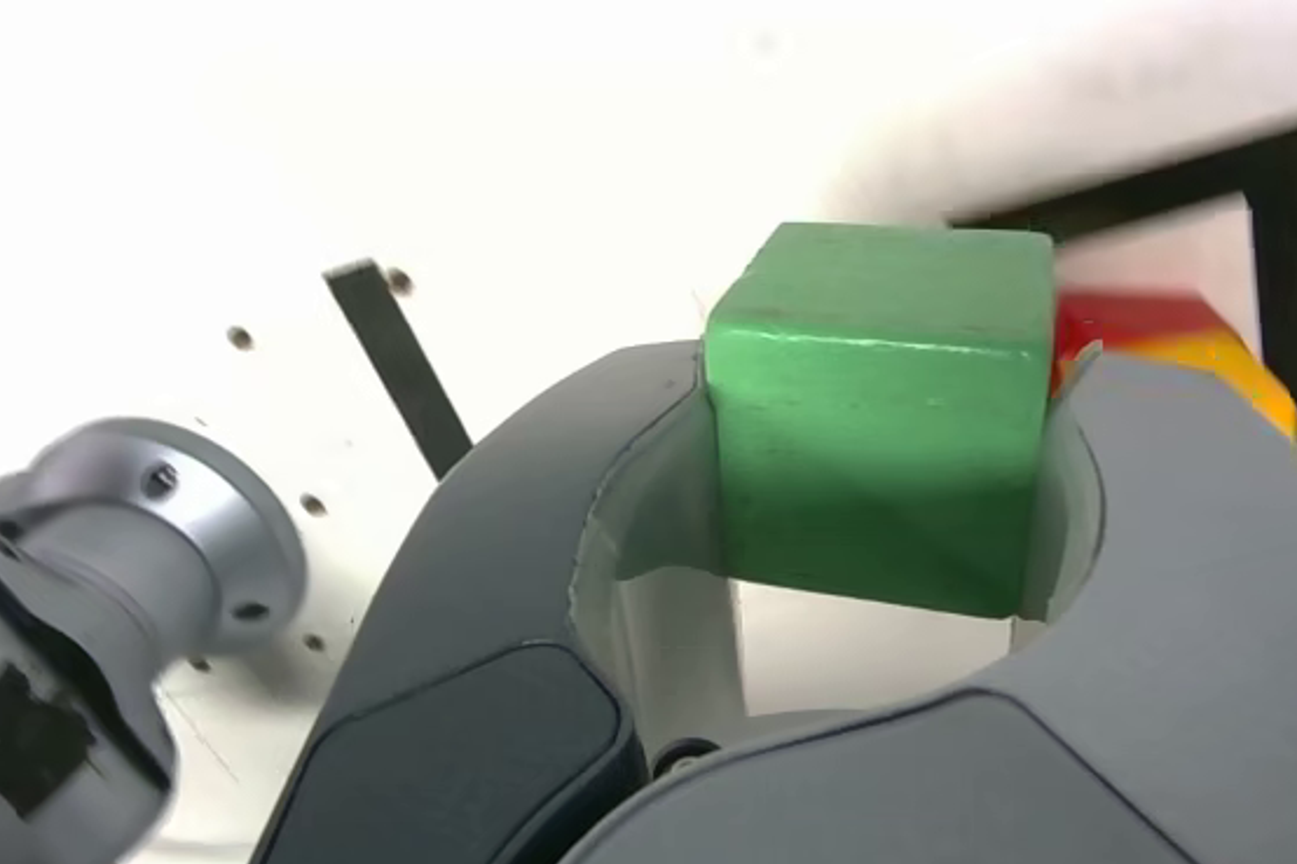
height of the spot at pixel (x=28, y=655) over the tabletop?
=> approximately 9 cm
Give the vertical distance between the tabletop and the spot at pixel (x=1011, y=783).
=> approximately 22 cm
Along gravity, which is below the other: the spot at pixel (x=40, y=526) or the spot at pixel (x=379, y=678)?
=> the spot at pixel (x=40, y=526)
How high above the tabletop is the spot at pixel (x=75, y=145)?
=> approximately 0 cm
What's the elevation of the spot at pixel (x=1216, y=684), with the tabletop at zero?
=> approximately 22 cm
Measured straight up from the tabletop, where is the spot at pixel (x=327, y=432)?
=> approximately 0 cm
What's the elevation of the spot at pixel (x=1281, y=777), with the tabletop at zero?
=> approximately 22 cm
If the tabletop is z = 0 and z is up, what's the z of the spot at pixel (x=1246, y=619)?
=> approximately 21 cm
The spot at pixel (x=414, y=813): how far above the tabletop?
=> approximately 22 cm
